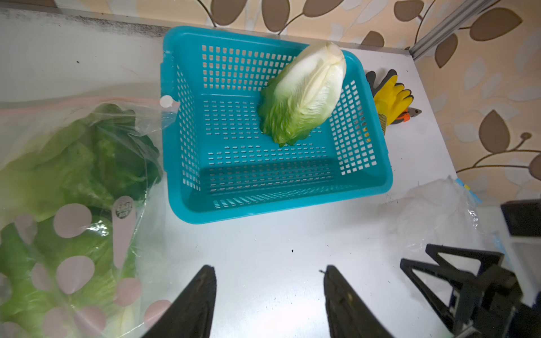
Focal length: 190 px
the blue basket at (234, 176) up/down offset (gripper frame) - Down by 0.081 m.
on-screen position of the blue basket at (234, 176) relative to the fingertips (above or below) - Above.
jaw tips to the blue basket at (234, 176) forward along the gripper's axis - 0.239 m.
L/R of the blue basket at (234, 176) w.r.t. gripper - Left.
